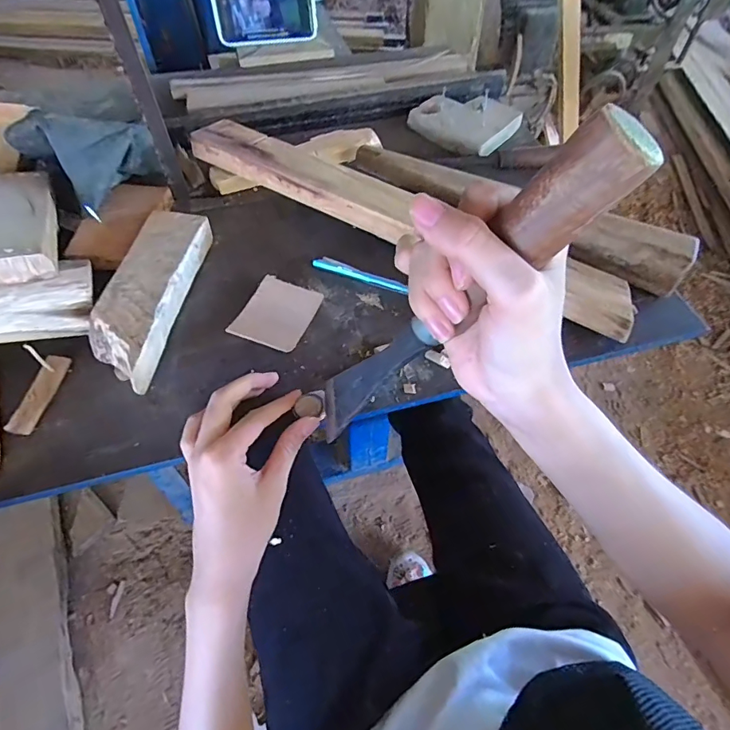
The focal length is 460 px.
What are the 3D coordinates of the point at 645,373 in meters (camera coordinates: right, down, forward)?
(0.819, 0.024, 1.337)

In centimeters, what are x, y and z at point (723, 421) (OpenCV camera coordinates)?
(100.1, 15.7, 127.8)

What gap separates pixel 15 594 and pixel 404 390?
3.345ft

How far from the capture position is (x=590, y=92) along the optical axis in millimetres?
1833

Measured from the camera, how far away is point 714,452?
1220 mm

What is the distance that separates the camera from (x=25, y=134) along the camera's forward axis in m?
0.45

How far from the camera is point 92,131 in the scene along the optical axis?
0.44m

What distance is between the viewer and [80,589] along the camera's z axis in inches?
37.32

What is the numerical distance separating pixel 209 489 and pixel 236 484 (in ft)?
0.06

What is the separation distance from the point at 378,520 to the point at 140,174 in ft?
2.75

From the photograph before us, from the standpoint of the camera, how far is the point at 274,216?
0.50 m

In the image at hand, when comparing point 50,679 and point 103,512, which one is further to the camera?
point 103,512

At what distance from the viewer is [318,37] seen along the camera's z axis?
75.6cm

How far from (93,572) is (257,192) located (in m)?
0.90

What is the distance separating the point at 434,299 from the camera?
217 mm

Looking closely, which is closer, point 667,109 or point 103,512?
point 103,512

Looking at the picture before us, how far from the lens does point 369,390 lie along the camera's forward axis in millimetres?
303

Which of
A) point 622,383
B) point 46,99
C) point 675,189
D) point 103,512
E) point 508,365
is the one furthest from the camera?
point 675,189

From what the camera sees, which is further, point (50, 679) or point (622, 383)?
point (622, 383)

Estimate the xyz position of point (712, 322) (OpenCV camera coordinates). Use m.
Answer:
(1.137, -0.140, 1.498)

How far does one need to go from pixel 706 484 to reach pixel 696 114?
5.094ft

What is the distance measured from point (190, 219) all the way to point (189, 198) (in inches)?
3.25

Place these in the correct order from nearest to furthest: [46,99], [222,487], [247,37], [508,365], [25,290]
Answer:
[508,365] < [222,487] < [25,290] < [46,99] < [247,37]
